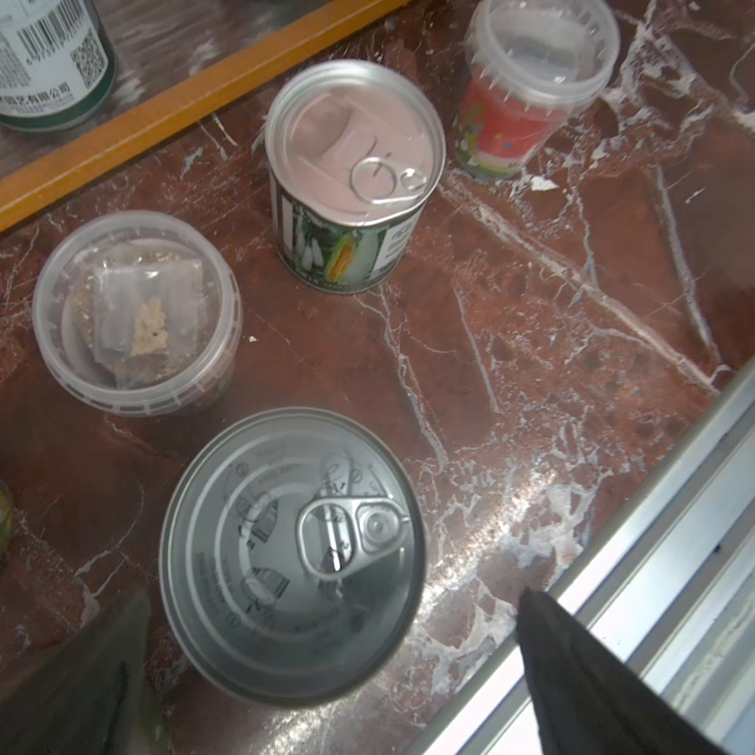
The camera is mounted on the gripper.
<question>Exceeds 50 mm in width: the lid at x=291, y=548?</question>
<answer>Yes</answer>
